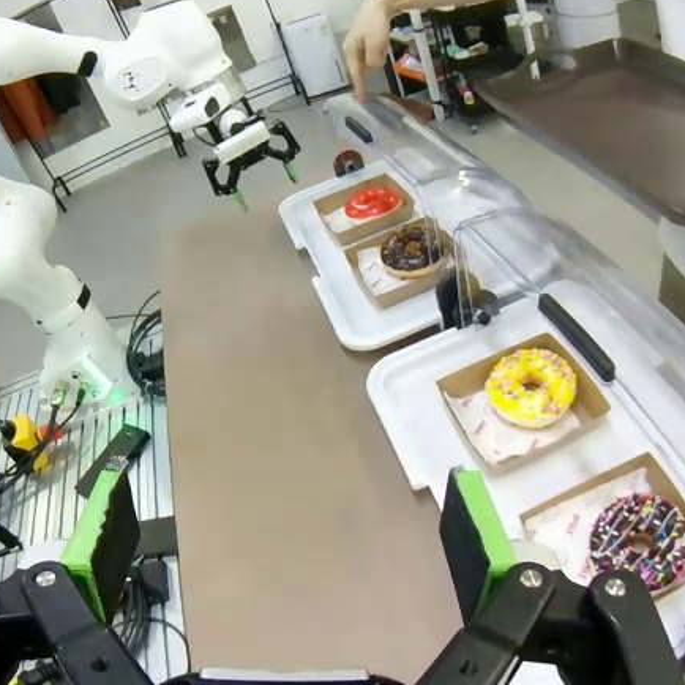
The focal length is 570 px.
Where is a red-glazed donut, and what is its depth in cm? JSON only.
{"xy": [371, 202], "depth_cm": 90.6}
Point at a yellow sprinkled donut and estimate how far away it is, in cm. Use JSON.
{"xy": [532, 384], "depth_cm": 54.5}
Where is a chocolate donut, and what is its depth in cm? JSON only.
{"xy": [641, 535], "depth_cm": 37.4}
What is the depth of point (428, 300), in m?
0.714
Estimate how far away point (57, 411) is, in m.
1.005
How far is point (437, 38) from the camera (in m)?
2.841
